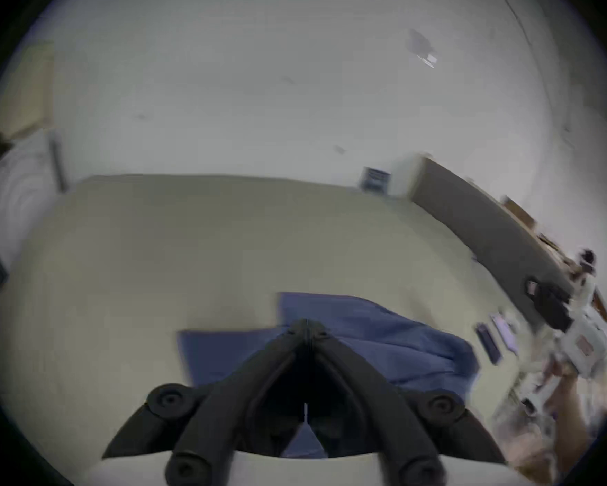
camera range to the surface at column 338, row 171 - 1034 mm.
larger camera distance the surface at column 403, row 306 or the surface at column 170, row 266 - The surface at column 403, row 306.
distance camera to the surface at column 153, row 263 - 360 mm.
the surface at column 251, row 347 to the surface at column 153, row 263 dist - 294 mm.
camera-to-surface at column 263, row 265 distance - 454 mm.
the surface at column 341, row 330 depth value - 340 mm.
